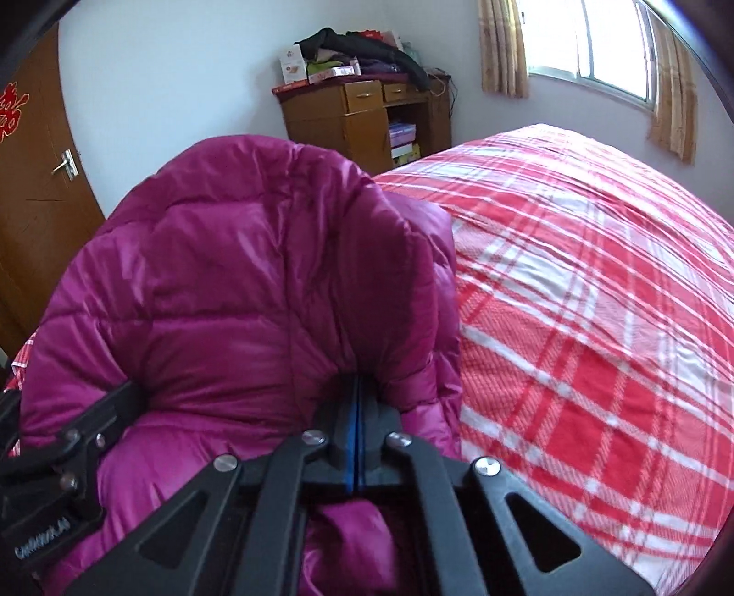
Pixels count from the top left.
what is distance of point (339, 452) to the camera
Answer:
~74 millimeters.
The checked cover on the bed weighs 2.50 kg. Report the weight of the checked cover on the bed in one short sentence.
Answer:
The checked cover on the bed weighs 2.50 kg.
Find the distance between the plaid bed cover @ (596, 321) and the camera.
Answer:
~140 millimeters.
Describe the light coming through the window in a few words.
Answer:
Bright, overexposed daylight
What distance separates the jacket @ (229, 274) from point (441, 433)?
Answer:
~111 millimeters.
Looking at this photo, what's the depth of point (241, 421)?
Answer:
~115 millimeters.
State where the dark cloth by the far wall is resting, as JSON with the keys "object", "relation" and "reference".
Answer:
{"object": "dark cloth", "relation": "on top of", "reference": "wooden cabinet"}
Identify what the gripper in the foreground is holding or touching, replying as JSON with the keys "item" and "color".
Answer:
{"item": "puffy quilted garment", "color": "purple"}
